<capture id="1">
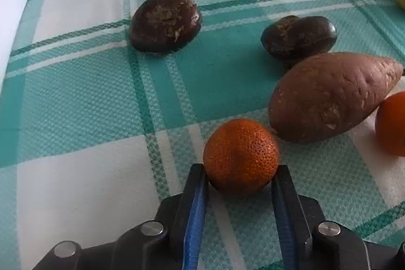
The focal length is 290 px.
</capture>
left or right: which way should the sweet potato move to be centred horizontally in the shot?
left
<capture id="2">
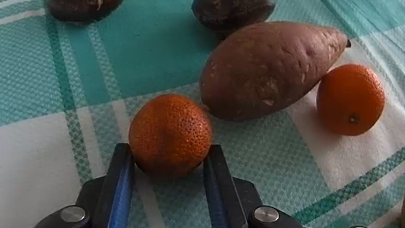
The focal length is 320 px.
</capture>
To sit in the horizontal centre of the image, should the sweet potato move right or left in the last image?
left
